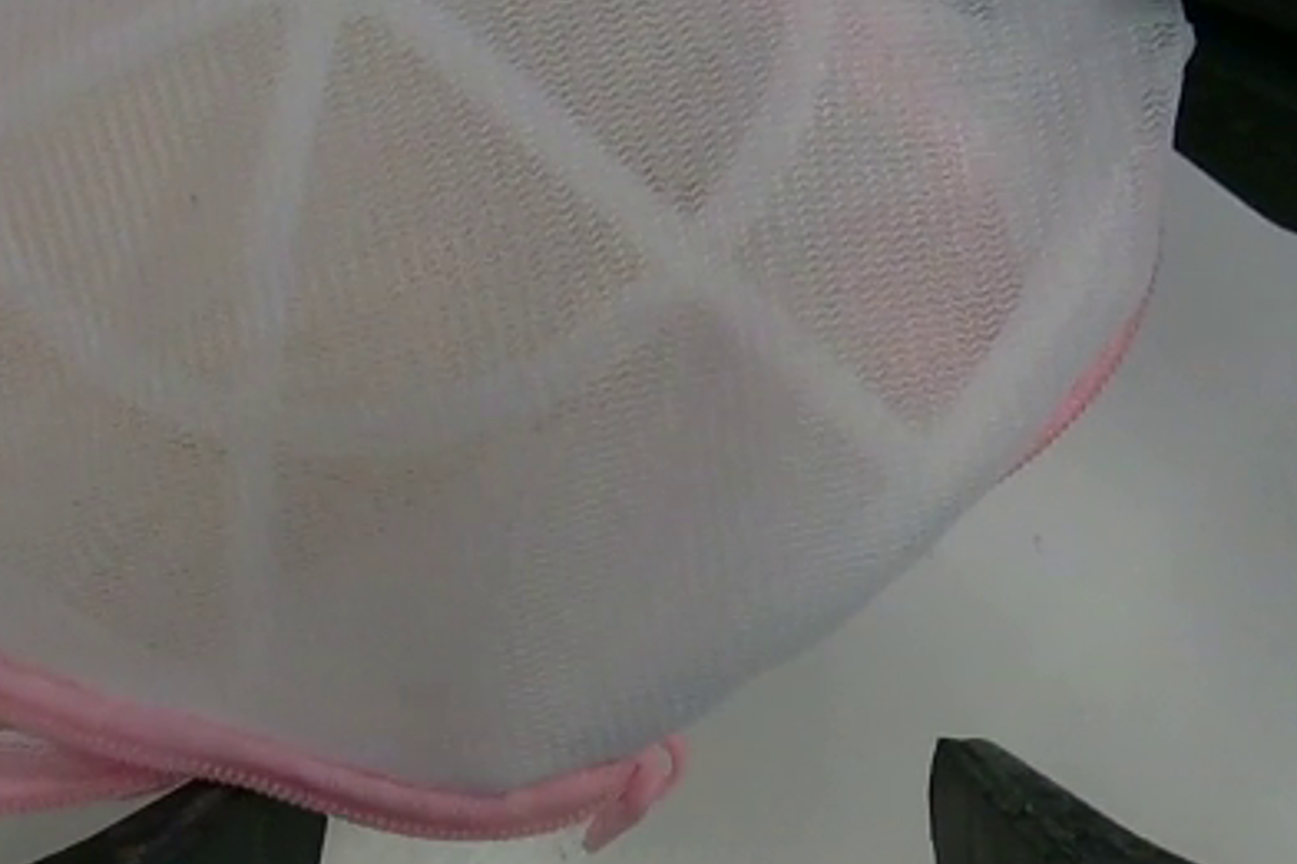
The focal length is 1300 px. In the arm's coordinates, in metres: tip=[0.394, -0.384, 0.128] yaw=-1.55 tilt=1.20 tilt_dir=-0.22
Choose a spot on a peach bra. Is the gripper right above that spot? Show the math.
Peach bra: pixel (435, 240)
Spot straight below the gripper: (342, 830)
Error right in the image ≈ -0.037 m, after correcting for the viewing angle (in raw pixels, the point is right of the landing spot)
Error up in the image ≈ 0.040 m
Image right, in the arm's axes = (cos(yaw), sin(yaw)) = (cos(-1.55), sin(-1.55)) = (0.021, -1.000)
Image up, in the arm's axes = (-sin(yaw), cos(yaw)) = (1.000, 0.021)
Move = error right × image right + error up × image up = -0.037 × (0.021, -1.000) + 0.040 × (1.000, 0.021) = (0.039, 0.038) m
New position = tip + move = (0.394, -0.384) + (0.039, 0.038) = (0.433, -0.346) m
Length of the move = √(0.039² + 0.038²) = 0.054 m
Lined up (within 0.02 m)? 0.054 ≥ 0.02, so no
